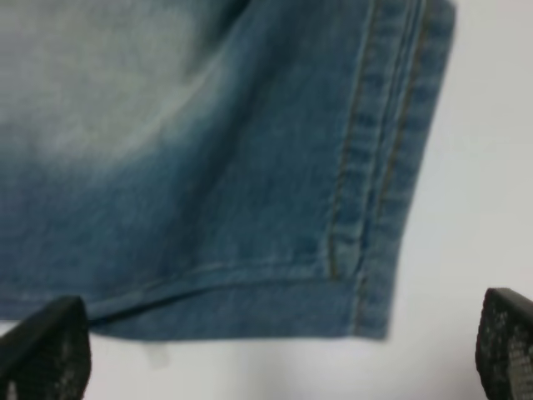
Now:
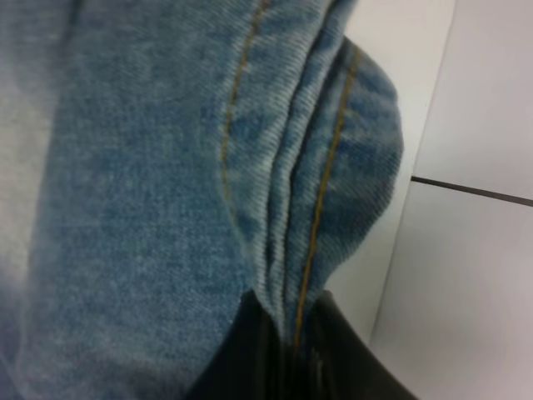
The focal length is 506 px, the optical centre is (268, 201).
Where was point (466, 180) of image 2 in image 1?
out of view
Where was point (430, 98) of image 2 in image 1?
out of view
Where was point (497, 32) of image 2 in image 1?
out of view
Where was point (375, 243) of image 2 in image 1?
out of view
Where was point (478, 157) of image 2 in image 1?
out of view
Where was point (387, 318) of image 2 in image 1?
out of view
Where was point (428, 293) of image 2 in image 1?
out of view
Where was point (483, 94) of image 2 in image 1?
out of view
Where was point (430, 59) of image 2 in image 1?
out of view
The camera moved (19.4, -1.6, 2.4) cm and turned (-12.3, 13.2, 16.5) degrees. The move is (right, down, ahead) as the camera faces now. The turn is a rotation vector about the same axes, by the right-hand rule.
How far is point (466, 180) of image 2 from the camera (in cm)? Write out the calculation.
Match in image 1: out of view, so can't triangulate
Estimated depth ≈ 34.2 cm
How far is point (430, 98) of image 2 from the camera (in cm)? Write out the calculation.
Match in image 1: out of view, so can't triangulate
Estimated depth ≈ 38.8 cm
